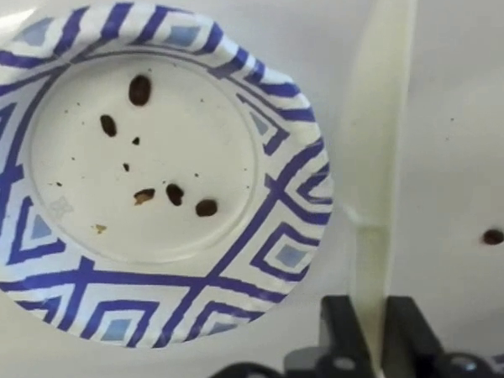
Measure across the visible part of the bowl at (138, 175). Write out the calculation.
Actual size ≈ 14.5 cm
Edges: (94, 6), (180, 341)
Apparent size = √((180 − 94)² + (341 − 6)²) = 346 px
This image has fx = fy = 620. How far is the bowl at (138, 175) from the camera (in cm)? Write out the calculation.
Distance from the camera = focal length × actual size ÷ apparent size = 620 × 14.5 ÷ 346 = 26.0 cm
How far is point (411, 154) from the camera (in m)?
0.28
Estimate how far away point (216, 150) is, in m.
0.27
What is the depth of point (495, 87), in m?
0.27
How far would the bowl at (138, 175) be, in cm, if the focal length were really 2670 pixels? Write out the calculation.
Distance from the camera = focal length × actual size ÷ apparent size = 2670 × 14.5 ÷ 346 = 111.9 cm
